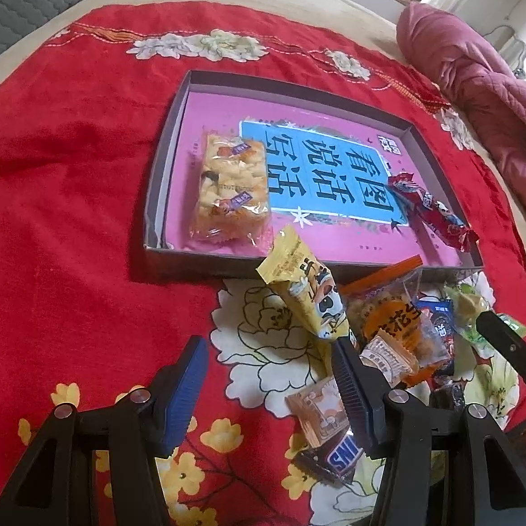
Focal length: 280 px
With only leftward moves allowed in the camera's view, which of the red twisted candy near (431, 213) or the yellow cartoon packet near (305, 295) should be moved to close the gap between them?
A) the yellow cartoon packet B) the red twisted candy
B
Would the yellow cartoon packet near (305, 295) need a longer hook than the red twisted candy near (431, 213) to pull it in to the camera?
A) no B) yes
A
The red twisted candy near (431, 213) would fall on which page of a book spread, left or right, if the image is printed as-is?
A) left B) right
B
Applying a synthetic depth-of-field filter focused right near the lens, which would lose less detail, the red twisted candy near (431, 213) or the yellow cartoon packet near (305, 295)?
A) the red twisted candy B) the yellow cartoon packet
B
